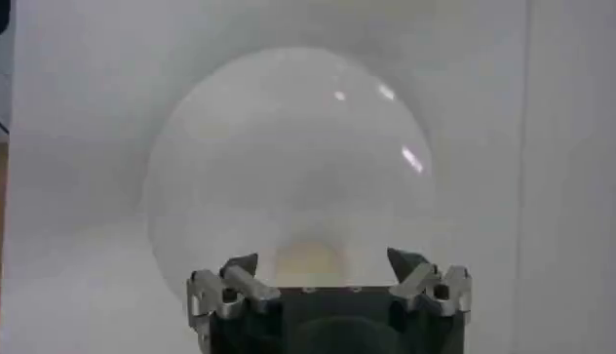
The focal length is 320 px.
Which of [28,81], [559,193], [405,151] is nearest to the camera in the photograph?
[28,81]

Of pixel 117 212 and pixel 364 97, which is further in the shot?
pixel 364 97

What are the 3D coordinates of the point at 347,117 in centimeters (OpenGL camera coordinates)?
(4.3, 6.5, -35.4)

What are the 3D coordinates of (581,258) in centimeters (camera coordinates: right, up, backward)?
(38.0, -11.3, -43.7)

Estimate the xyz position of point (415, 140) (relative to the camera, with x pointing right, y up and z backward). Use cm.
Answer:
(12.2, 4.1, -36.5)

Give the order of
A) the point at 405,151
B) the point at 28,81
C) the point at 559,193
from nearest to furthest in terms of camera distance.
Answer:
the point at 28,81
the point at 405,151
the point at 559,193

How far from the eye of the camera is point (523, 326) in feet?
1.36

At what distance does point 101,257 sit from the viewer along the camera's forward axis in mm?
298

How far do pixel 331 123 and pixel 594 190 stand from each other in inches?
15.34

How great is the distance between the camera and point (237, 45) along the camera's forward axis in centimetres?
33.3

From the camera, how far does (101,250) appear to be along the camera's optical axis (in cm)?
29.8

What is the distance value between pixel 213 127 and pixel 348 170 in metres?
0.15

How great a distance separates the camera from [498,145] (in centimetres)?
41.2

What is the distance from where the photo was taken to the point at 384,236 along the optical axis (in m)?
0.37

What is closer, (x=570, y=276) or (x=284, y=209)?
(x=284, y=209)

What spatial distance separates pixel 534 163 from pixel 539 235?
0.316 ft

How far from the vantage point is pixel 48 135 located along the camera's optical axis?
0.938 ft

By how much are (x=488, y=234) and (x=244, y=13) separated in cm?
39.1

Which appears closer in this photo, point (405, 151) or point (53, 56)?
point (53, 56)

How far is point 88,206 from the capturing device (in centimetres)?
29.5

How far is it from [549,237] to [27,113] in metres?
0.60

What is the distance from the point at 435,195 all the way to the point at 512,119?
15.2 cm

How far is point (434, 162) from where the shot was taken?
0.39 metres
